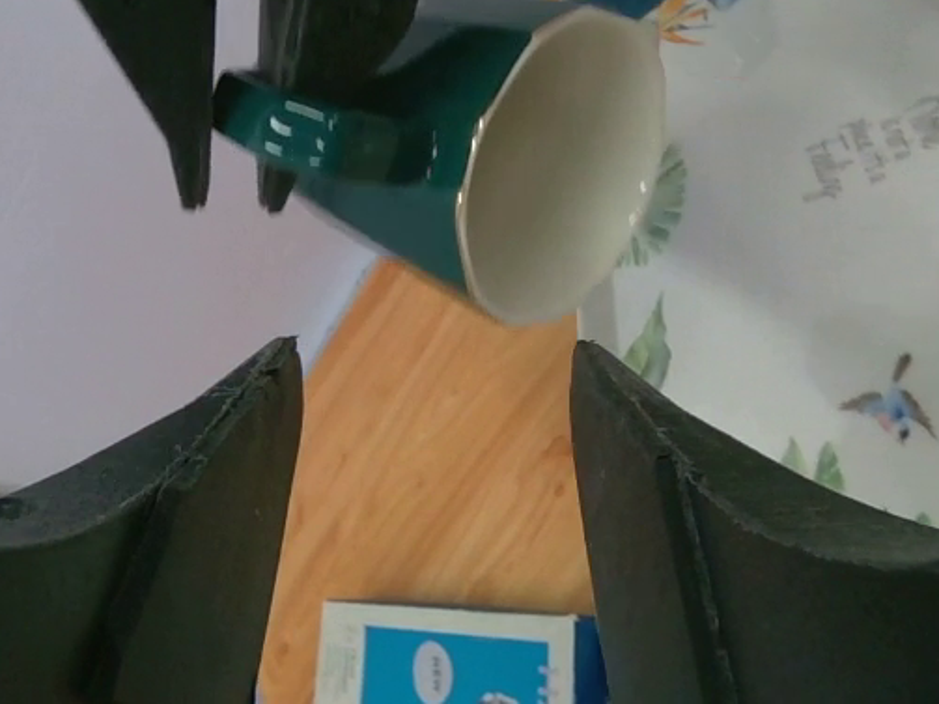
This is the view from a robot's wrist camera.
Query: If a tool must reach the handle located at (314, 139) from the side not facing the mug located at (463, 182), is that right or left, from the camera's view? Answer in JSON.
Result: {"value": "left"}
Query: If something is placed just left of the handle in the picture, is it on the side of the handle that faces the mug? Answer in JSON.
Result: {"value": "no"}
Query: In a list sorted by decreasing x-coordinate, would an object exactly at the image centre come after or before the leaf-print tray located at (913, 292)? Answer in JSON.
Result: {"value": "after"}
